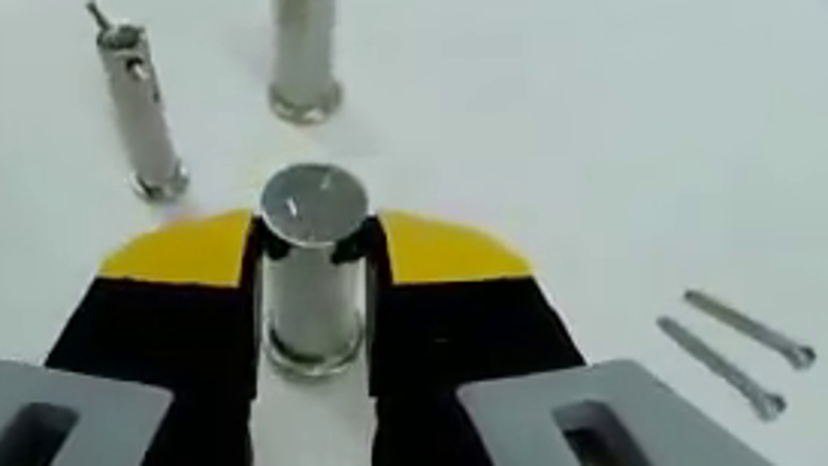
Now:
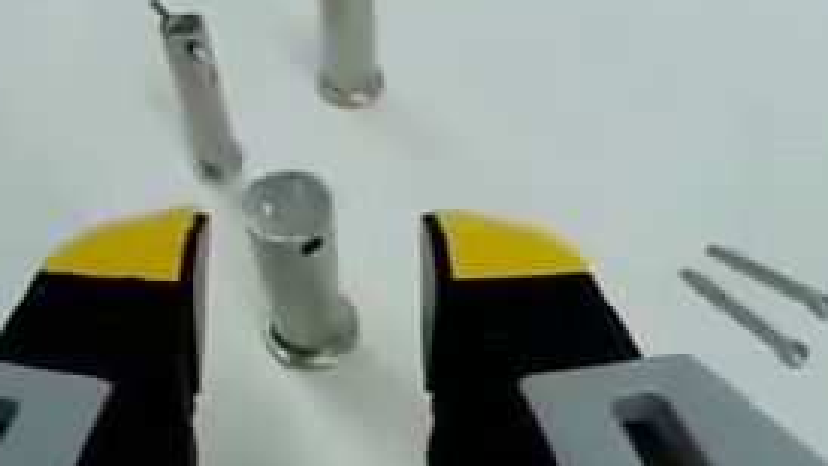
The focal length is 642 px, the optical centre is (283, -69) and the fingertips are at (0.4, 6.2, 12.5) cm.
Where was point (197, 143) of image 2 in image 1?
[137, 165]
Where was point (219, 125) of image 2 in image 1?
[159, 147]
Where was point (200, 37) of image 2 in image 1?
[141, 53]
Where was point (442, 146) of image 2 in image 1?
[400, 169]
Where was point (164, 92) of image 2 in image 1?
[104, 106]
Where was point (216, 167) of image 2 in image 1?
[156, 189]
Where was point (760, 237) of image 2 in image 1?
[733, 281]
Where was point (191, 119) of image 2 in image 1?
[130, 140]
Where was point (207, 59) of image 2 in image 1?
[147, 77]
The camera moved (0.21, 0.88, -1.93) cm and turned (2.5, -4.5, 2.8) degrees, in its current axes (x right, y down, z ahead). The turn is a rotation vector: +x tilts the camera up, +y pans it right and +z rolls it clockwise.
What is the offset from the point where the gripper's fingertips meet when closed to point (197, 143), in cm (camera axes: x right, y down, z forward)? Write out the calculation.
Same point in image 1: (137, 165)
Lens distortion: too large to triangulate
Depth by eye ≈ 20.0 cm
Right of the camera ≈ -2.8 cm
Down from the camera ≈ 6.9 cm
Offset = (right, down, depth) - fingertips = (-2.8, 6.9, 20.0) - (0.4, 6.2, 12.5) = (-3.2, 0.7, 7.5) cm
Between the fingers? no
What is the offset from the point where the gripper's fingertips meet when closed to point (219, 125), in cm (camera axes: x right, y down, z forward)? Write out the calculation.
Same point in image 1: (159, 147)
Lens distortion: too large to triangulate
Depth by eye ≈ 19.8 cm
Right of the camera ≈ -2.1 cm
Down from the camera ≈ 6.2 cm
Offset = (right, down, depth) - fingertips = (-2.1, 6.2, 19.8) - (0.4, 6.2, 12.5) = (-2.5, 0.0, 7.3) cm
Between the fingers? no
